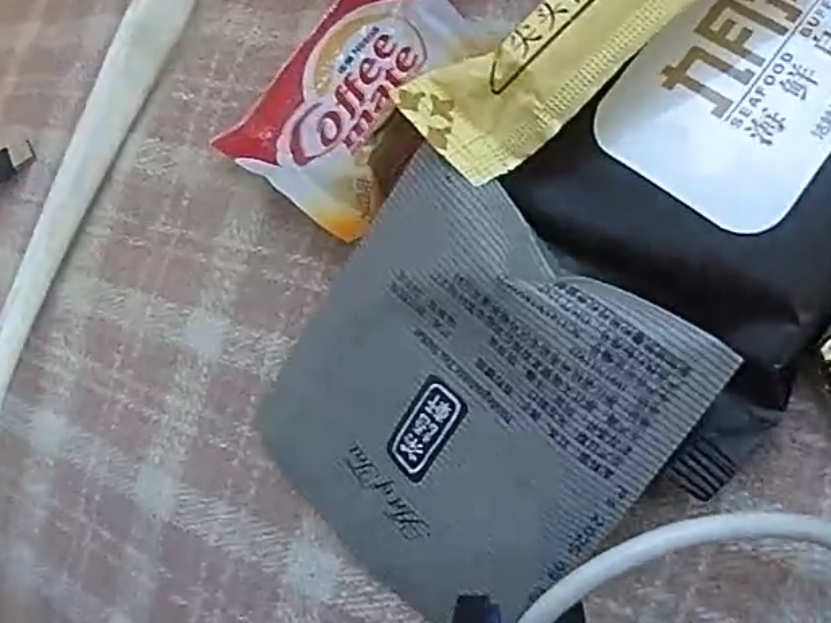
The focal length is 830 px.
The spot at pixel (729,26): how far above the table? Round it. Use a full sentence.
Relative to the table, the height of the spot at pixel (729,26) is 0.02 metres.
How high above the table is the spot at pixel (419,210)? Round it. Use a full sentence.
Relative to the table, the height of the spot at pixel (419,210) is 0.02 metres.
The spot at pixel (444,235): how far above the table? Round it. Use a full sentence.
Relative to the table, the height of the spot at pixel (444,235) is 0.02 metres.
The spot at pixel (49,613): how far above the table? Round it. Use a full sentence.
Measured up from the table, the spot at pixel (49,613) is at 0.00 metres.
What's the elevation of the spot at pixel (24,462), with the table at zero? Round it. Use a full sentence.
Relative to the table, the height of the spot at pixel (24,462) is 0.00 metres.
